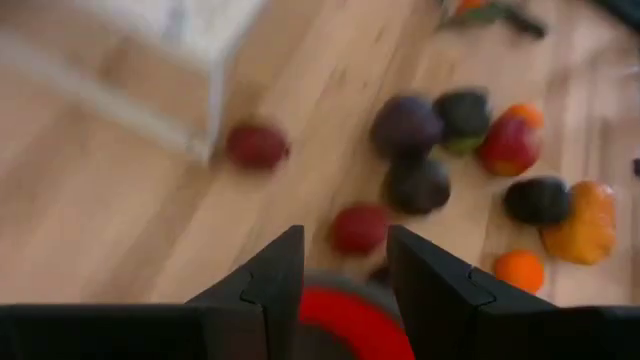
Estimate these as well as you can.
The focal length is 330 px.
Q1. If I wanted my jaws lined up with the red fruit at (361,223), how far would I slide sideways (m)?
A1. right by 0.021 m

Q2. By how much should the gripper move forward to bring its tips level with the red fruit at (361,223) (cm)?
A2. ~13.4 cm

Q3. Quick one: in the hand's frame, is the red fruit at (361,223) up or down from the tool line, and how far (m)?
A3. down by 0.062 m

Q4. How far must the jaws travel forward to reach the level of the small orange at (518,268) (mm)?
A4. ~161 mm

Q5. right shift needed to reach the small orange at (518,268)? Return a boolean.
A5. true

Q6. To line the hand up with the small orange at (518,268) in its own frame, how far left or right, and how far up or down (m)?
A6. right by 0.174 m and down by 0.123 m

